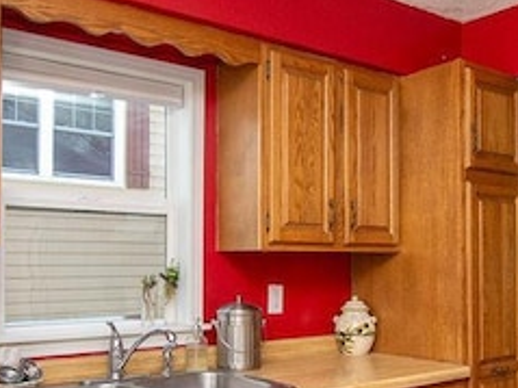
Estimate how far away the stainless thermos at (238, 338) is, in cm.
253.5
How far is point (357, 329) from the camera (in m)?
2.943
